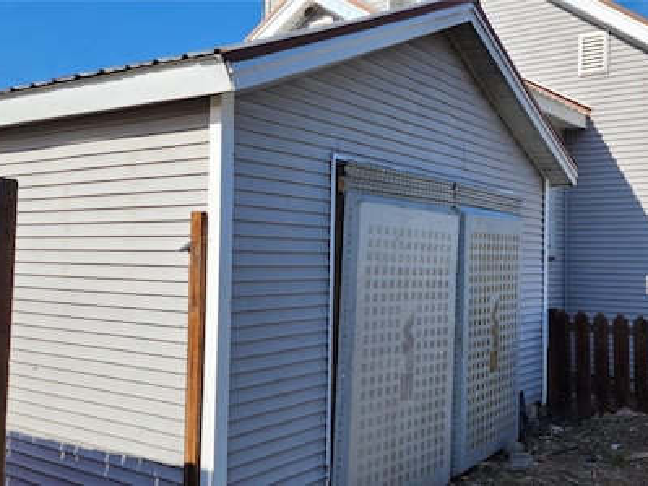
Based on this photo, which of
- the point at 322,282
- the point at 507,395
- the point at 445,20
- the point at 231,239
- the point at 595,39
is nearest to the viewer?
the point at 231,239

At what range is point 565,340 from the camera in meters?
7.75

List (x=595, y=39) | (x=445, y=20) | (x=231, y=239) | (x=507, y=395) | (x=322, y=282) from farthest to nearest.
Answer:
(x=595, y=39) → (x=507, y=395) → (x=445, y=20) → (x=322, y=282) → (x=231, y=239)

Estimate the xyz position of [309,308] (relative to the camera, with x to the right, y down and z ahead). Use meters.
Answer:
(-0.09, 0.41, 4.26)

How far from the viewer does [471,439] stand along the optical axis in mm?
5774

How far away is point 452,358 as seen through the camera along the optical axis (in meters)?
5.46

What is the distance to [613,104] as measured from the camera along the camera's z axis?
9.71 meters

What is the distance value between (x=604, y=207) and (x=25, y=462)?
27.1 ft

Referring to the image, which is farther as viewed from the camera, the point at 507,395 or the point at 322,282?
the point at 507,395

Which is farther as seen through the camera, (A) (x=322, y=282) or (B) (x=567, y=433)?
(B) (x=567, y=433)

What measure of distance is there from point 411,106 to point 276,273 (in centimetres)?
199

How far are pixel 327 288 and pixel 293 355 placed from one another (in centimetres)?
50

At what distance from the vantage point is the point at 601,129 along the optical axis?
9.80m

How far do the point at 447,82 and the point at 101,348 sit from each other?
3.48 m

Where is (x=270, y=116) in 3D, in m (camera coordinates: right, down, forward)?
(-0.30, -0.73, 3.94)

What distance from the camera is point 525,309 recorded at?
24.2 feet

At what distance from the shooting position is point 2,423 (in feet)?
8.74

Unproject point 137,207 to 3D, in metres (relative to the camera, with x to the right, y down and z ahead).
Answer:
(-1.06, -0.20, 3.98)

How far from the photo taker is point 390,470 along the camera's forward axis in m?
4.78

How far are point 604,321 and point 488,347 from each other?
7.65 feet

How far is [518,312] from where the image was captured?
21.7ft

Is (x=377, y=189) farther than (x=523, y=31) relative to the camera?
No

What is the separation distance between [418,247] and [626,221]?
5.89 meters
